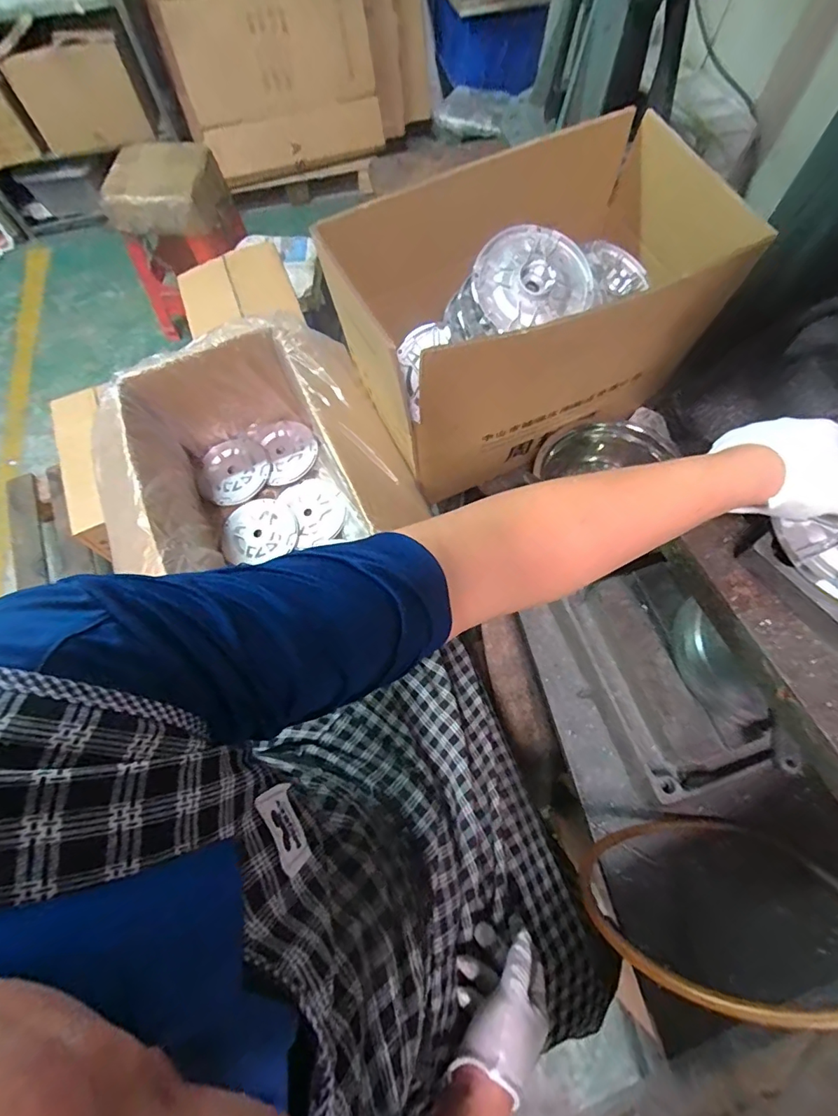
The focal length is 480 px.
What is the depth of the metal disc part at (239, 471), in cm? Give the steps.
Edge pixels: (235, 436), (235, 507)
True size: about 13.2 cm
Size in the image = 507 - 436 = 71 px
Distance from the camera = focal length * true size / size in the image = 480 * 13.2 / 71 = 89.2 cm
